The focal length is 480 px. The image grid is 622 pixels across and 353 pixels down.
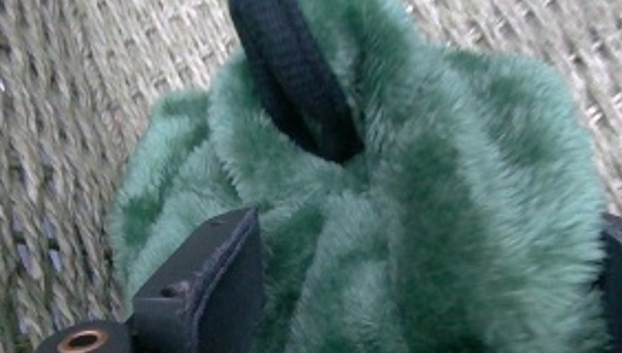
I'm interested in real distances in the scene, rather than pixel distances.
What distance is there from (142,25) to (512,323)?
0.655 ft

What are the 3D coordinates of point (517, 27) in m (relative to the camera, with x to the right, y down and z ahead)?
(0.077, -0.055, 0.173)

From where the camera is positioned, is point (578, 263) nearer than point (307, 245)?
Yes

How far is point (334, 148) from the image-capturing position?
122mm

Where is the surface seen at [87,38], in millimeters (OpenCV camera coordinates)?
(-96, -59, 227)

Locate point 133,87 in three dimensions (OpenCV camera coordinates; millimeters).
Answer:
(-72, -37, 212)

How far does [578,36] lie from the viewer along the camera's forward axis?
165mm

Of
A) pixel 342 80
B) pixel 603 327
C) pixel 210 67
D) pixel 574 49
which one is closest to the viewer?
pixel 603 327

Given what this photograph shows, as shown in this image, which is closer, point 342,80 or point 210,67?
point 342,80

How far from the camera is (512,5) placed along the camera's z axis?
0.176m

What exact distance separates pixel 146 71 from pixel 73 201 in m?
0.078

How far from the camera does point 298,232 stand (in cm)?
10.5

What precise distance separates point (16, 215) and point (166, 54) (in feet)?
0.339

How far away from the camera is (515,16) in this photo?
0.174 meters

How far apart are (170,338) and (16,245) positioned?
0.254ft

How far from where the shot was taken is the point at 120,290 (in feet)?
0.462

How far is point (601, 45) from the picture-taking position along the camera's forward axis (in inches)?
6.37

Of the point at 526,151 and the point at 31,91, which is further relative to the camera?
the point at 31,91

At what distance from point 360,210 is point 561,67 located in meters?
0.106

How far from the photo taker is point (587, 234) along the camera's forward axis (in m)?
0.079

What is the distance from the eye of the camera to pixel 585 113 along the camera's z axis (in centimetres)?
15.7

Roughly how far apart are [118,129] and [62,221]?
7.1 centimetres

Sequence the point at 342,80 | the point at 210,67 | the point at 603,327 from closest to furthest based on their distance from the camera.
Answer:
the point at 603,327 → the point at 342,80 → the point at 210,67
